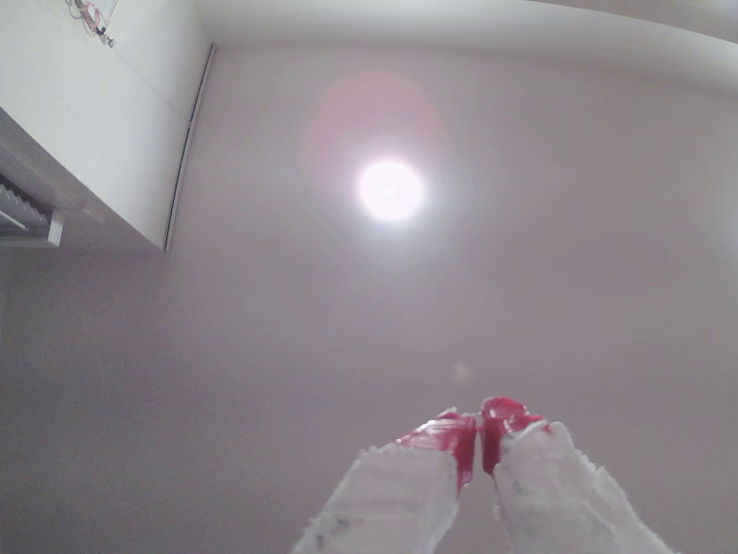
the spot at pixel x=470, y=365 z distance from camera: 103 cm
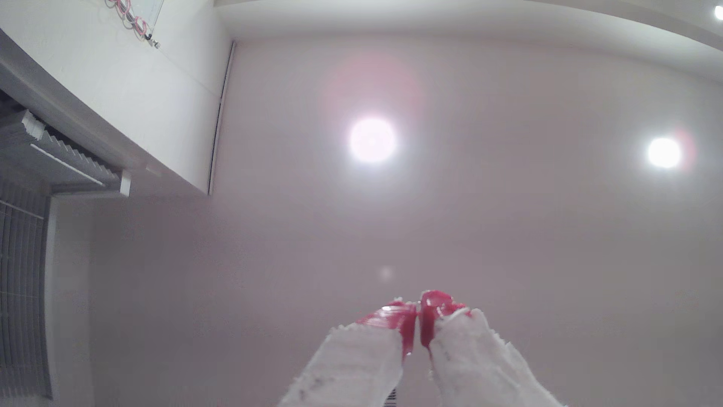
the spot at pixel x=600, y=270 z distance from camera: 98 cm
